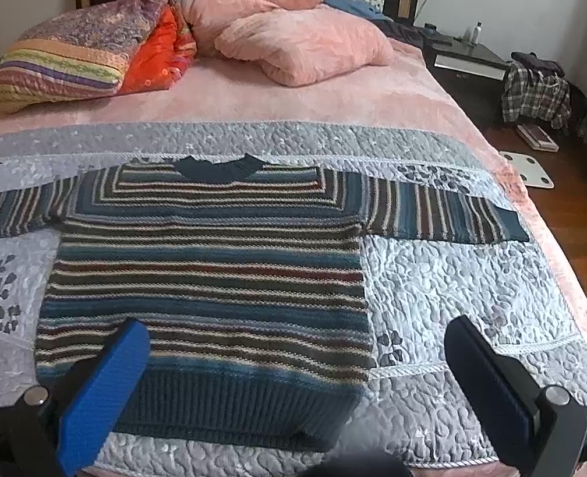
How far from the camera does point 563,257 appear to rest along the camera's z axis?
0.642 m

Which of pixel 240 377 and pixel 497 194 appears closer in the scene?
pixel 240 377

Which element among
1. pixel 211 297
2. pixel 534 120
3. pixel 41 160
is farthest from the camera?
pixel 534 120

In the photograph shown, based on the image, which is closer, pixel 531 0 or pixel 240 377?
pixel 240 377

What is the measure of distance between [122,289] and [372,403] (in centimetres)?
39.2

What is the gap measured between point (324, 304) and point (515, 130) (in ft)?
7.035

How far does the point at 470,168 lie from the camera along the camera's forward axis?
2.639 feet

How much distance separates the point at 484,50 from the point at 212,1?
1.590 m

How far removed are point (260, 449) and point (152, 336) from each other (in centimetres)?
20.7

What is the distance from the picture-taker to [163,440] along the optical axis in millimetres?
362

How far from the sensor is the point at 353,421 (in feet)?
1.290

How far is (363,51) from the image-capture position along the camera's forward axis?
107.7 cm

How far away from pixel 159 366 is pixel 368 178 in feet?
1.723

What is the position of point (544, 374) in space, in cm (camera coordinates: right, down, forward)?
(39.2, 21.9, 43.1)

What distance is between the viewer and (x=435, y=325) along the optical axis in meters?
0.504

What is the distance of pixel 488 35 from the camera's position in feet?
5.659

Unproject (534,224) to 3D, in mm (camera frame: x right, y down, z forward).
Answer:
(565, -27, 702)

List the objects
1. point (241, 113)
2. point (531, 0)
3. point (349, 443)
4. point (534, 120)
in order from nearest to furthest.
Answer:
point (349, 443)
point (241, 113)
point (531, 0)
point (534, 120)

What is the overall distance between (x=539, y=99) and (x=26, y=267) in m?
2.552

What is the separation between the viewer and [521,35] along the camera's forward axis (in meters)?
1.687

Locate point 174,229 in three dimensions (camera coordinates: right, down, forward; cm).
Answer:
(-20.2, -1.4, 58.4)

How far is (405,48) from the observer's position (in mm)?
1404

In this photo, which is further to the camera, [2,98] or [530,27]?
[530,27]
